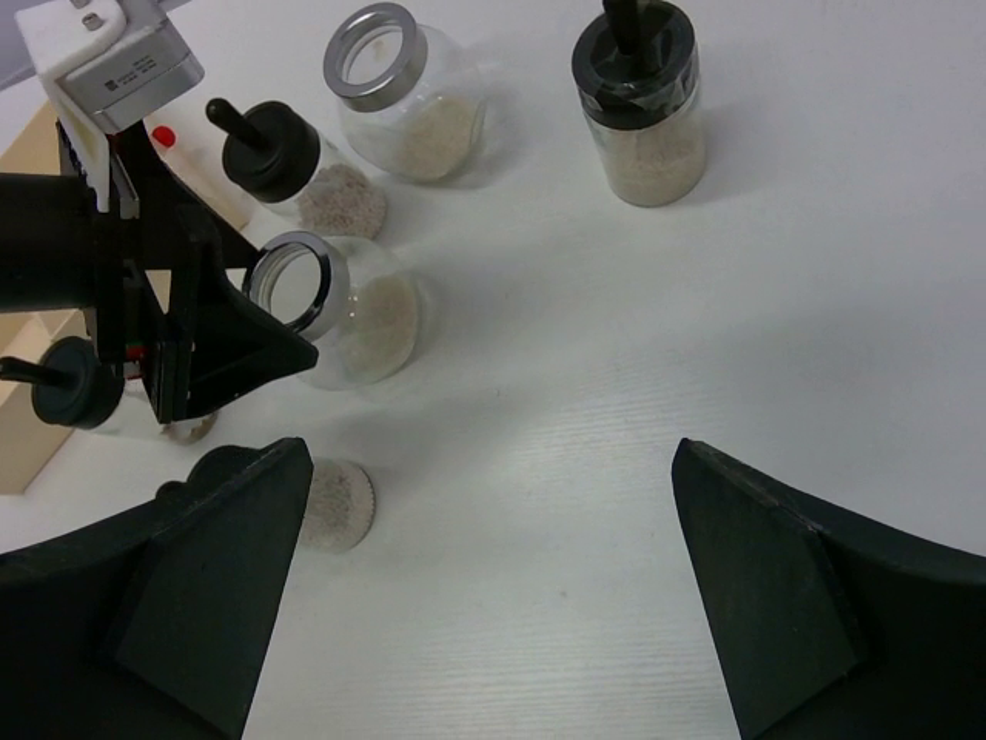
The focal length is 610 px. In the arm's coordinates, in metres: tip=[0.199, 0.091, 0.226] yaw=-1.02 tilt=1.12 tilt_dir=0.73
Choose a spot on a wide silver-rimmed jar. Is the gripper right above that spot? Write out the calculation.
Wide silver-rimmed jar: pixel (405, 84)
Spot straight below the gripper: (631, 487)
Gap right in the picture ~ -0.109 m
Gap up in the picture ~ 0.241 m
Picture right, in the arm's axes = (cos(yaw), sin(yaw)) = (cos(-1.02), sin(-1.02)) = (0.523, -0.852)
Picture up, in the arm's axes = (-sin(yaw), cos(yaw)) = (0.852, 0.523)
Move = gap right * picture right + gap up * picture up = -0.109 * (0.523, -0.852) + 0.241 * (0.852, 0.523) = (0.148, 0.219) m
New position = tip + move = (0.199, 0.091) + (0.148, 0.219) = (0.347, 0.310) m
Distance to move = sqrt(0.148**2 + 0.219**2) = 0.264 m
Lined up (within 0.02 m)? 0.264 >= 0.02, so no
